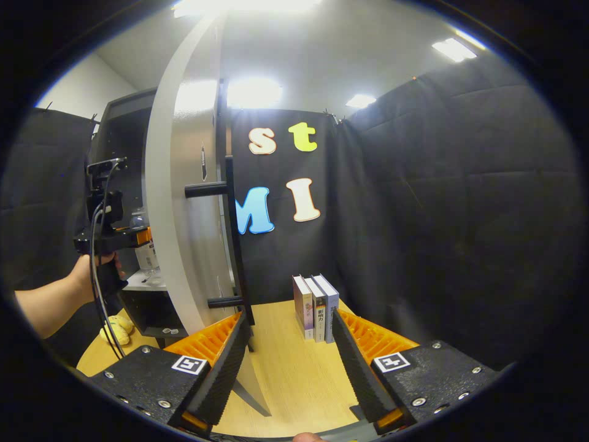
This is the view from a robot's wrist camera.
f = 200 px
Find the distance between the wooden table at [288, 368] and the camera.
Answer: It's about 41.3 centimetres away.
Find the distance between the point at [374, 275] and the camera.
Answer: It's about 93.4 centimetres away.
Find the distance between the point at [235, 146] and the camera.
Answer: It's about 115.0 centimetres away.
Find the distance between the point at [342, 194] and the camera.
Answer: It's about 112.1 centimetres away.
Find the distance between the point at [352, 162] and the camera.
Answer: It's about 113.4 centimetres away.
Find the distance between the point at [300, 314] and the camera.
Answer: It's about 58.3 centimetres away.
